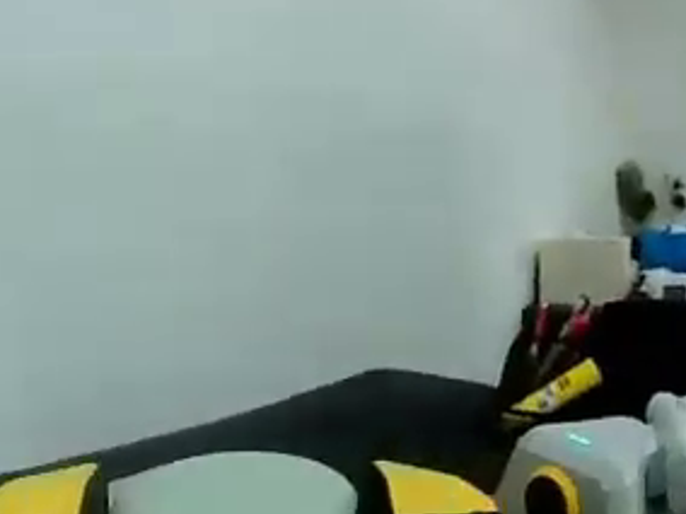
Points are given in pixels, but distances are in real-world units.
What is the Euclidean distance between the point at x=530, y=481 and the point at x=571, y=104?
approx. 58.5 inches
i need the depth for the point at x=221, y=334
approx. 22.9 inches
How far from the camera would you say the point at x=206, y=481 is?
approx. 4.1 inches
